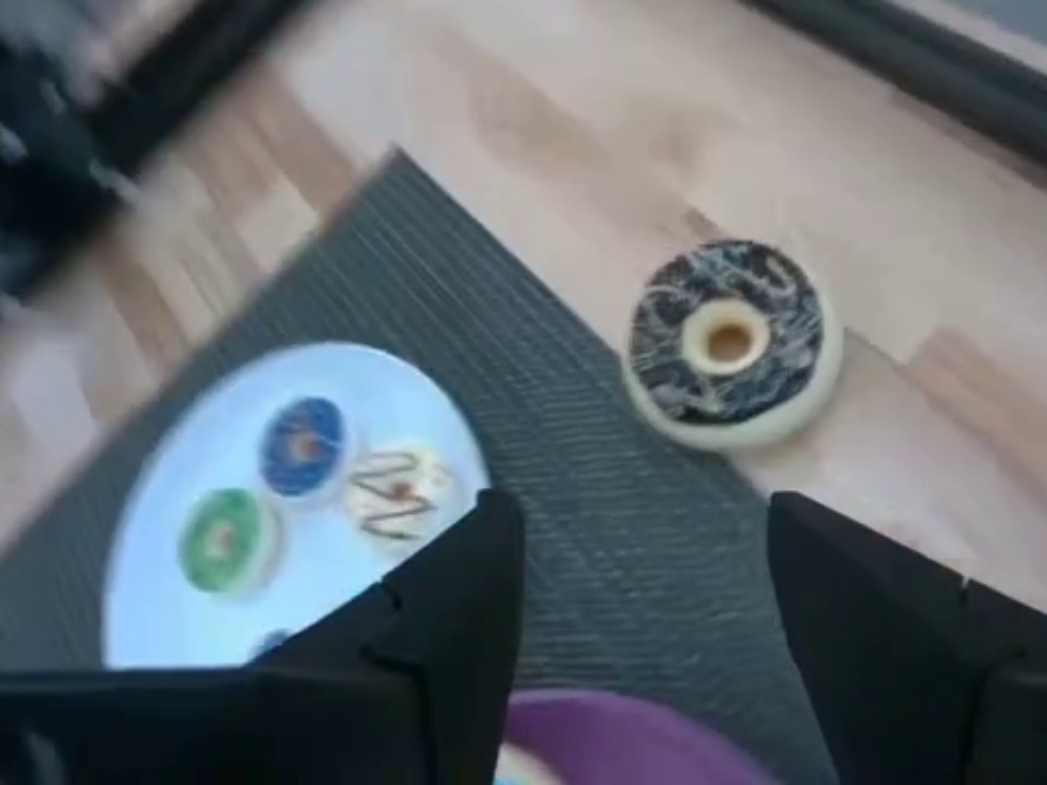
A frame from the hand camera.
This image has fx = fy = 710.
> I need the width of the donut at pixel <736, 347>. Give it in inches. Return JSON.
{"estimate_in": 3.0}
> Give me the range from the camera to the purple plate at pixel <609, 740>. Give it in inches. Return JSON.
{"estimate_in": 9.5}
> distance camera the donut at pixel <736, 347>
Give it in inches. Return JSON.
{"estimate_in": 10.2}
